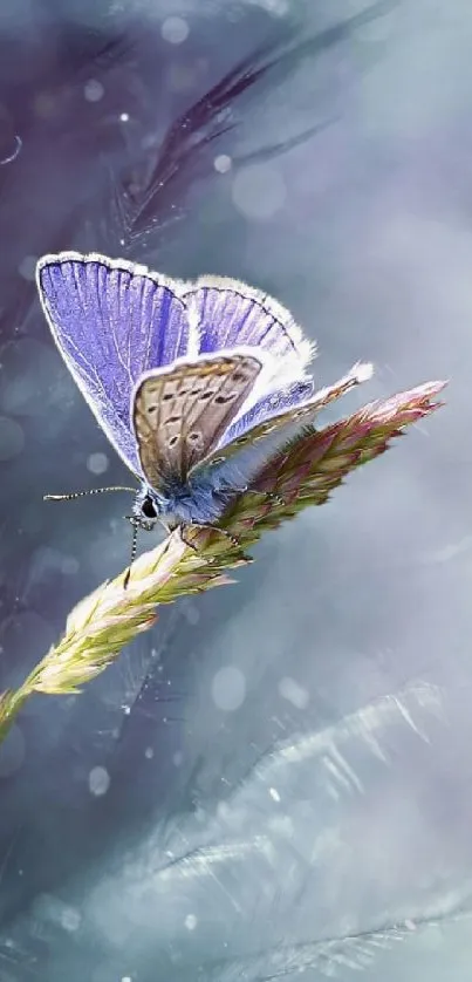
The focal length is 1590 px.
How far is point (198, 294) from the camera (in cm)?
10.7
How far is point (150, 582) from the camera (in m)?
0.10
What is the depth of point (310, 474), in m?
0.10
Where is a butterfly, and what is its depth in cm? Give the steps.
Position in the image: (179, 376)
Edges: (60, 254), (261, 463)
Span in pixels = √((261 − 60)² + (463 − 254)²) = 290 px
Actual span ≈ 1.9 cm
Distance = focal length × actual span / span in pixels = 1590 × 1.9 / 290 = 10.4 cm
